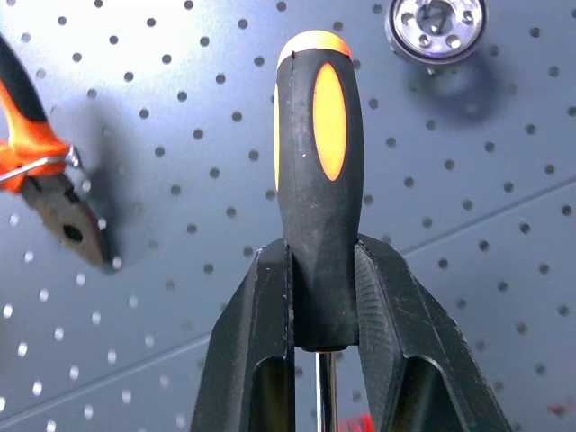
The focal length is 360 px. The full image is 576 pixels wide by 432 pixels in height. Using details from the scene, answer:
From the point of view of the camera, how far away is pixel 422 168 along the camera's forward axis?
22.6 centimetres

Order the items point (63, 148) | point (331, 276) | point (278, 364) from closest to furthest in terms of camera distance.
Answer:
point (278, 364), point (331, 276), point (63, 148)

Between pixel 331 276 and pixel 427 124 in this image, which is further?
pixel 427 124

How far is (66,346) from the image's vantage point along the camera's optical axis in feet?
0.793

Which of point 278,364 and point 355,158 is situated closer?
point 278,364

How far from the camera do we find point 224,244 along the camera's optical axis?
0.232m

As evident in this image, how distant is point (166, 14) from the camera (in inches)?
9.44

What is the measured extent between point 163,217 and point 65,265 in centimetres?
7.7

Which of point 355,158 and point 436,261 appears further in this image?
point 436,261

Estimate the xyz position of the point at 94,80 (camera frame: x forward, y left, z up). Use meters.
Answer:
(0.241, 0.130, 0.097)

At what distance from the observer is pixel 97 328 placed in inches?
9.42

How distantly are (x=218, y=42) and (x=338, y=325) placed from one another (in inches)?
8.57

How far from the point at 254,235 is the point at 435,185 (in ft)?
0.396

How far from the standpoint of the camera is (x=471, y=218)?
225mm

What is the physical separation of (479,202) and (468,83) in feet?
0.253

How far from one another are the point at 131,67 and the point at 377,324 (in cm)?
24.4

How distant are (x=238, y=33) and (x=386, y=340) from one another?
0.761 ft

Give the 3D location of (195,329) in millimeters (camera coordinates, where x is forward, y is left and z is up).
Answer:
(234, 59, -72)

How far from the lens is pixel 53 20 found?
0.245 m

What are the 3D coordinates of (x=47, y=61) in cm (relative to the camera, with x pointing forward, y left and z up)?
(24.4, 16.5, 11.2)

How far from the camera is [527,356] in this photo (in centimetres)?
22.3

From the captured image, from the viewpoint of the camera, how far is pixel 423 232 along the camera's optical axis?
0.742ft

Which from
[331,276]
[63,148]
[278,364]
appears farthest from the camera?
[63,148]
